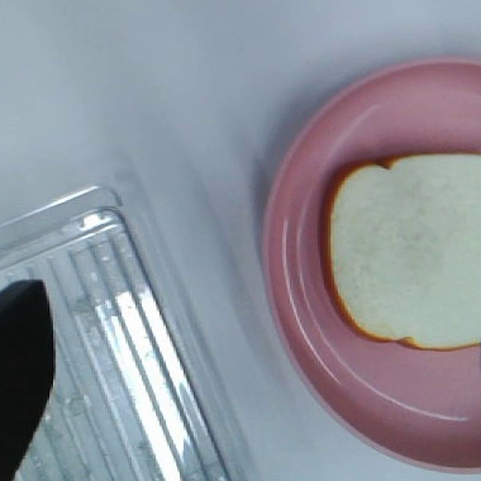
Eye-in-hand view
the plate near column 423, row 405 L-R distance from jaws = Right: 9 centimetres
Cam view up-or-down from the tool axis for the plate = Down
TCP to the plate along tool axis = 16 centimetres
